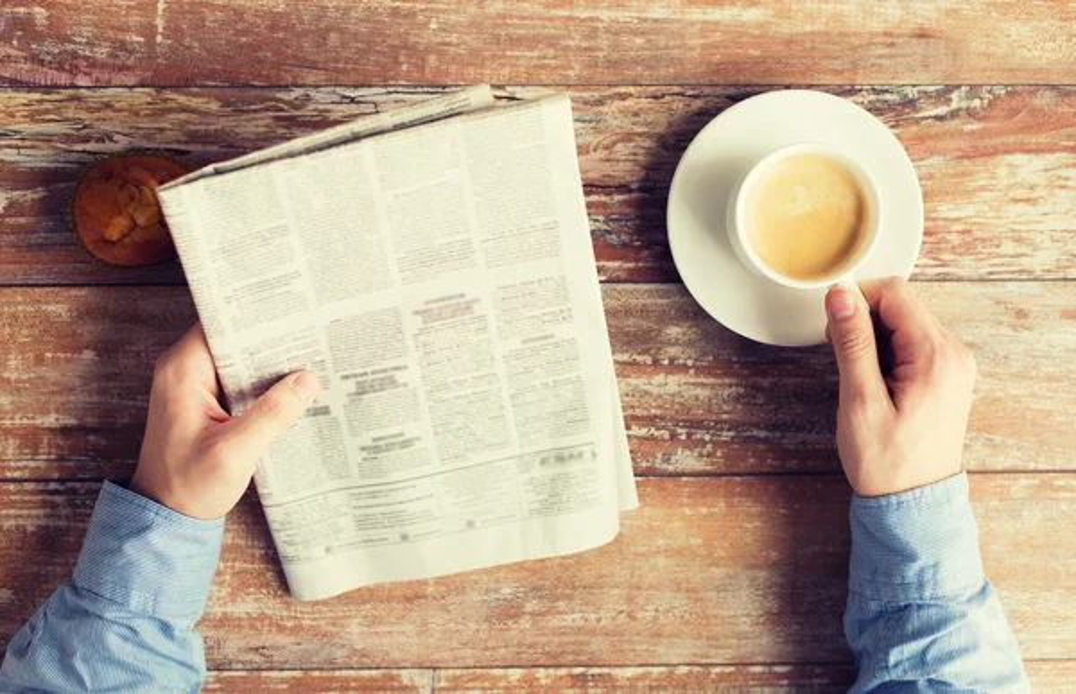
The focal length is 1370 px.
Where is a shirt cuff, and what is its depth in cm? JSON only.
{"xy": [149, 556], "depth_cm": 79.3}
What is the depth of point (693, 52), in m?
0.827
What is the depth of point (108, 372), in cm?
84.5
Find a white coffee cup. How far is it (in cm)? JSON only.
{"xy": [741, 217], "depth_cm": 78.3}
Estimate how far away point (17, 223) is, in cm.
83.6
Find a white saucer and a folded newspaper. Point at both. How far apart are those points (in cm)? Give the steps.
White saucer: pixel (734, 164), depth ≈ 80.7 cm
Folded newspaper: pixel (416, 338), depth ≈ 80.8 cm
Gap in the image plane ≈ 21.3 cm
Depth gap = 80.8 − 80.7 = 0.1 cm
Total distance = √(gap in the image plane² + depth gap²) = √(21.3² + 0.1²) = 21.3 cm
